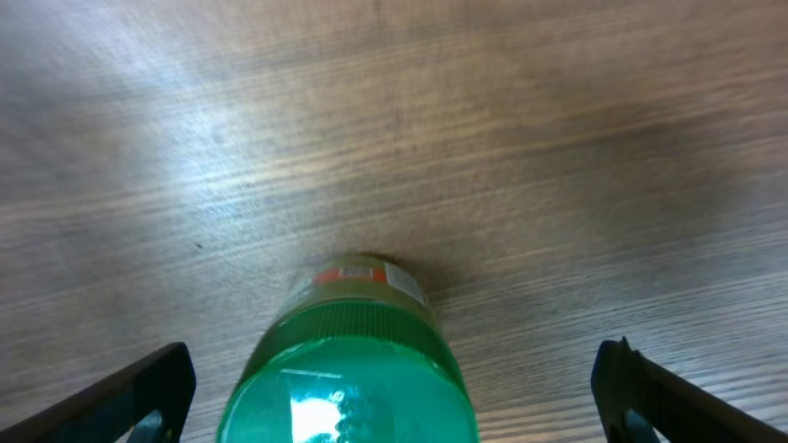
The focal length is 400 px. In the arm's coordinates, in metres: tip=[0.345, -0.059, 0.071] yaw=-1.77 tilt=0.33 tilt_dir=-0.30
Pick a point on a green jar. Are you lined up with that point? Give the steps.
Green jar: pixel (351, 379)
Spot straight below the gripper: (390, 364)
Offset right in the picture ~ -0.009 m
Offset up in the picture ~ -0.003 m
Picture right, in the arm's axes = (cos(yaw), sin(yaw)) = (cos(-1.77), sin(-1.77)) = (-0.198, -0.980)
Picture up, in the arm's axes = (-sin(yaw), cos(yaw)) = (0.980, -0.198)
Move = offset right * picture right + offset up * picture up = -0.009 * (-0.198, -0.980) + (-0.003) * (0.980, -0.198) = (-0.001, 0.009) m
Target = tip + move = (0.345, -0.059) + (-0.001, 0.009) = (0.344, -0.050) m
Length of the move = sqrt((-0.001)**2 + 0.009**2) = 0.009 m
Lined up (within 0.02 m)? 0.009 < 0.02, so yes
